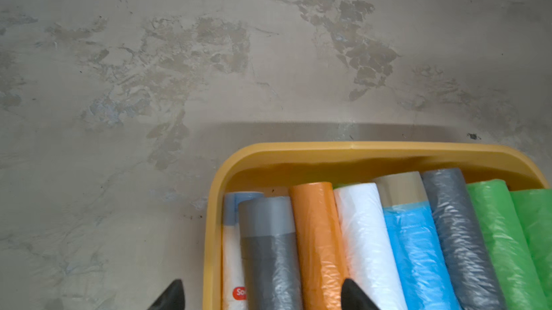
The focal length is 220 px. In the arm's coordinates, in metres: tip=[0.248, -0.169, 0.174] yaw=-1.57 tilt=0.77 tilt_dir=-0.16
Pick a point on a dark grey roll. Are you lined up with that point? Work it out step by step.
Dark grey roll: pixel (273, 279)
Where the gripper would land if it went straight down: (247, 261)
Gap right in the image ≈ 0.020 m
Gap up in the image ≈ -0.012 m
Image right, in the arm's axes = (cos(yaw), sin(yaw)) = (cos(-1.57), sin(-1.57)) = (0.001, -1.000)
Image up, in the arm's axes = (-sin(yaw), cos(yaw)) = (1.000, 0.001)
Move = gap right × image right + gap up × image up = 0.020 × (0.001, -1.000) + (-0.012) × (1.000, 0.001) = (-0.012, -0.020) m
Target = tip + move = (0.248, -0.169) + (-0.012, -0.020) = (0.236, -0.189) m
Length of the move = √((-0.012)² + (-0.020)²) = 0.023 m
Lined up (within 0.02 m)? 0.023 ≥ 0.02, so no
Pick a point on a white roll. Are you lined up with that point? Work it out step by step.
White roll: pixel (231, 262)
Where the gripper would land if it went straight down: (247, 261)
Gap right in the image ≈ -0.012 m
Gap up in the image ≈ -0.004 m
Image right, in the arm's axes = (cos(yaw), sin(yaw)) = (cos(-1.57), sin(-1.57)) = (0.001, -1.000)
Image up, in the arm's axes = (-sin(yaw), cos(yaw)) = (1.000, 0.001)
Move = gap right × image right + gap up × image up = -0.012 × (0.001, -1.000) + (-0.004) × (1.000, 0.001) = (-0.004, 0.012) m
Target = tip + move = (0.248, -0.169) + (-0.004, 0.012) = (0.244, -0.157) m
Length of the move = √((-0.004)² + 0.012²) = 0.013 m
Lined up (within 0.02 m)? 0.013 < 0.02, so yes
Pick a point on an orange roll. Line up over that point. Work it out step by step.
Orange roll: pixel (318, 262)
Where the gripper would land if it went straight down: (247, 261)
Gap right in the image ≈ 0.057 m
Gap up in the image ≈ -0.002 m
Image right, in the arm's axes = (cos(yaw), sin(yaw)) = (cos(-1.57), sin(-1.57)) = (0.001, -1.000)
Image up, in the arm's axes = (-sin(yaw), cos(yaw)) = (1.000, 0.001)
Move = gap right × image right + gap up × image up = 0.057 × (0.001, -1.000) + (-0.002) × (1.000, 0.001) = (-0.002, -0.057) m
Target = tip + move = (0.248, -0.169) + (-0.002, -0.057) = (0.246, -0.226) m
Length of the move = √((-0.002)² + (-0.057)²) = 0.057 m
Lined up before moving (within 0.02 m)? 0.057 ≥ 0.02, so no
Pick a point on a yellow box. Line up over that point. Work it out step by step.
Yellow box: pixel (352, 148)
Where the gripper would land if it went straight down: (247, 261)
Gap right in the image ≈ 0.098 m
Gap up in the image ≈ 0.092 m
Image right, in the arm's axes = (cos(yaw), sin(yaw)) = (cos(-1.57), sin(-1.57)) = (0.001, -1.000)
Image up, in the arm's axes = (-sin(yaw), cos(yaw)) = (1.000, 0.001)
Move = gap right × image right + gap up × image up = 0.098 × (0.001, -1.000) + 0.092 × (1.000, 0.001) = (0.092, -0.098) m
Target = tip + move = (0.248, -0.169) + (0.092, -0.098) = (0.340, -0.267) m
Length of the move = √(0.092² + (-0.098)²) = 0.134 m
Lined up before moving (within 0.02 m)? 0.134 ≥ 0.02, so no
